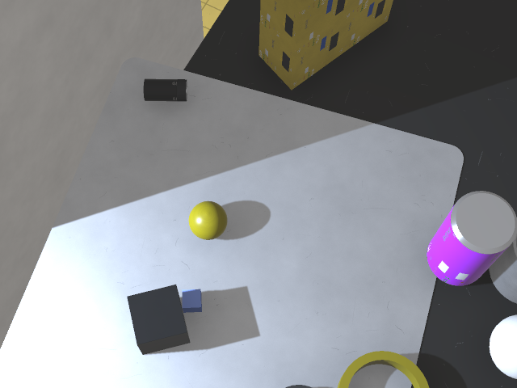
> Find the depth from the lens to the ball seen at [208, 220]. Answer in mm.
887
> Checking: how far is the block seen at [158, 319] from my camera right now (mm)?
836
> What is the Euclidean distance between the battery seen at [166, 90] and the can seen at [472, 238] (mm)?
393
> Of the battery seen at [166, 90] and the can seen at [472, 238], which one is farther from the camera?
battery
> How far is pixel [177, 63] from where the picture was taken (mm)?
1665
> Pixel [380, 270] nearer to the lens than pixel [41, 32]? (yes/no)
yes
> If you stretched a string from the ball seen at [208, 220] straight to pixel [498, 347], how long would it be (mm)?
327
